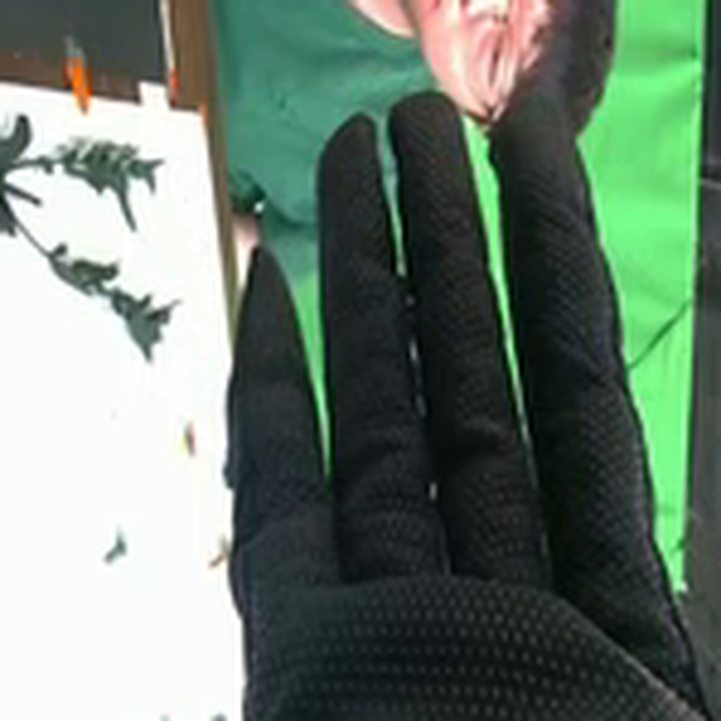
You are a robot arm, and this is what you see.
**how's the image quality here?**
it's brightly lit but soft and low-res, with the white area on the left looking washed out.

**Need depth of the spot at pixel (7, 249) from the camera. (Unit: cm) A rough figure will do. Use a full sentence.**
The camera sees the spot at pixel (7, 249) at a depth of 21 cm.

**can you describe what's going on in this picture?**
a black, textured glove-like hand with its fingers pointing up fills much of the view. behind it are bright green and darker green areas with something pinkish near the top, and on the left is a white surface with dark leafy shapes and a few small orange bits.

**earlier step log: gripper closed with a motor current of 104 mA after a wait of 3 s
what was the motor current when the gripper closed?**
104 mA

**how far is the spot at pixel (645, 16) from the spot at pixel (31, 133) in real life
(Unit: cm) A rough figure will do. Use a full sentence.**
As the crow flies, the spot at pixel (31, 133) to the spot at pixel (645, 16) is 151 cm.

**Give me the range from the camera to the dark leafy sprig at (84, 268). (Unit: cm) A rough figure will do. Use a full sentence.**
The depth of the dark leafy sprig at (84, 268) is 26 cm.

